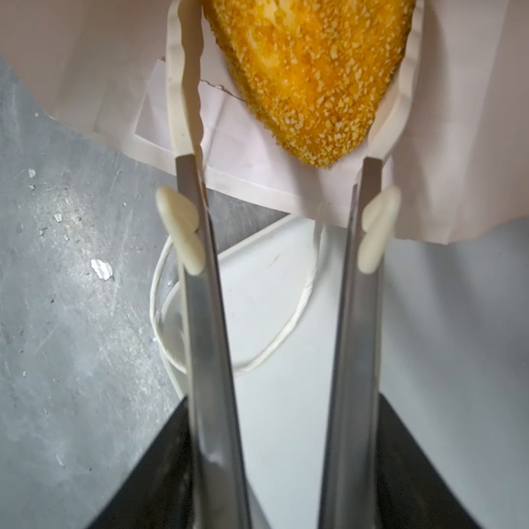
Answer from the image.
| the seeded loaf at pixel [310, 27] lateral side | right |
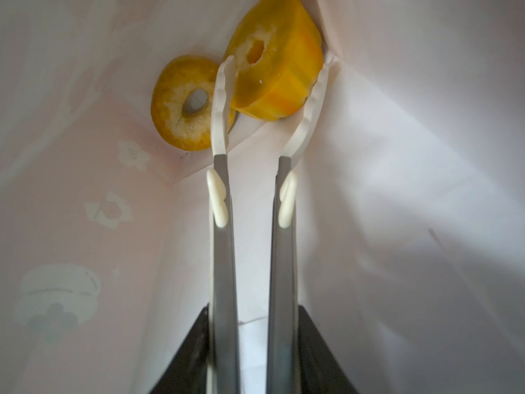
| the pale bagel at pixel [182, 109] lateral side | left |
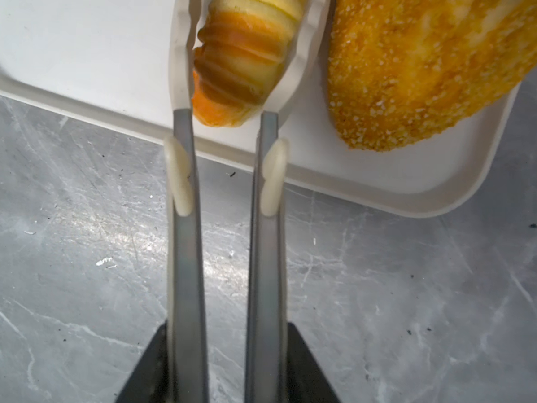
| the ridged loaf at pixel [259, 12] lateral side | right |
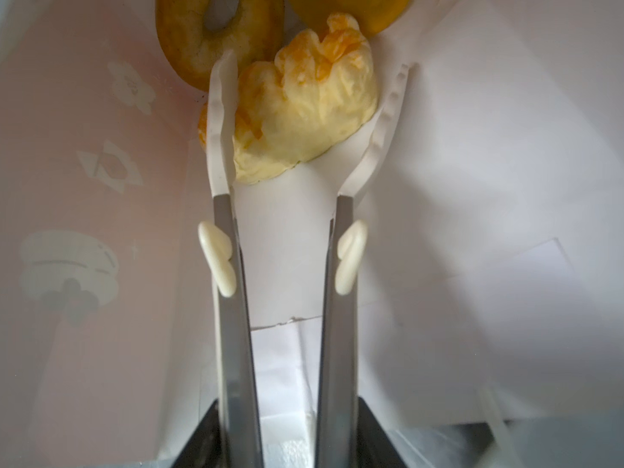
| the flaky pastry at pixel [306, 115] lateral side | right |
